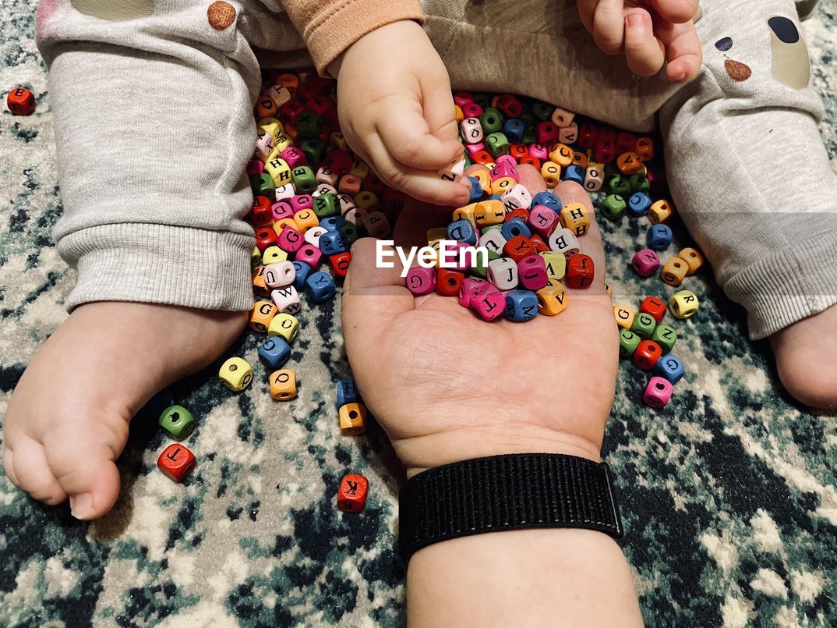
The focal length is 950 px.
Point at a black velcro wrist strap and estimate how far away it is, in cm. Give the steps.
Pixel: (506, 498)
Opposite edges: (398, 509), (612, 488)
Span in pixels = √((612 − 398)² + (509 − 488)²) = 215 px
Actual span ≈ 6.3 cm
Depth = focal length × actual span ÷ span in pixels = 950 × 6.3 ÷ 215 = 27.8 cm
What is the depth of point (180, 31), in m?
0.324
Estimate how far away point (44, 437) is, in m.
0.279
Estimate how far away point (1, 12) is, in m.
0.403
